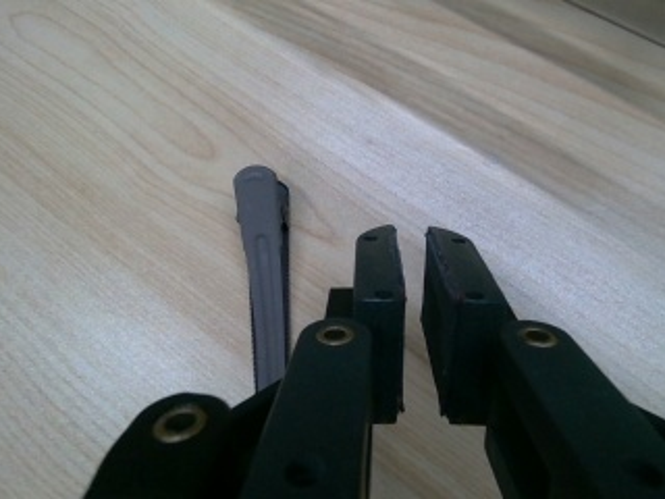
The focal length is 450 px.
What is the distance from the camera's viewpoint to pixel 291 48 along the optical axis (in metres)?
0.156

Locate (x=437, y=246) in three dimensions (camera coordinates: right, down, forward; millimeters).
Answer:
(22, -1, 92)

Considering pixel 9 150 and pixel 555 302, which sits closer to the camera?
pixel 555 302

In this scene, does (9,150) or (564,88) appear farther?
(9,150)

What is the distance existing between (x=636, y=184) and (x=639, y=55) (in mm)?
47

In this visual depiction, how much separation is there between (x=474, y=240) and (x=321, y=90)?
0.230 ft

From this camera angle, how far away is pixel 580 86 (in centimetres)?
13.6

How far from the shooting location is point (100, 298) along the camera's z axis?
135 mm

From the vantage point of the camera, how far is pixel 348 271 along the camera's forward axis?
127 millimetres

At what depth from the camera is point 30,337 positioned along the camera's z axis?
0.441 ft

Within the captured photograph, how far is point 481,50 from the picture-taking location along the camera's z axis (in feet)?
0.477

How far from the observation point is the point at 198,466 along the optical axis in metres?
0.053

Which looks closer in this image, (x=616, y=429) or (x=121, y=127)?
(x=616, y=429)

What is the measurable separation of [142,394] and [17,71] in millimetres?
126

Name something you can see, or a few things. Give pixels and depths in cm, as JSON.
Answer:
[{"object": "grey stick", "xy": [264, 281], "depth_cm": 12.4}]

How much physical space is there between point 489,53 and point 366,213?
0.069 metres

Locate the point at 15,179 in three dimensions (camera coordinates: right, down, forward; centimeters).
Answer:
(-10.1, -2.2, 15.4)

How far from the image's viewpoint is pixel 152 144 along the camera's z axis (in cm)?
15.1
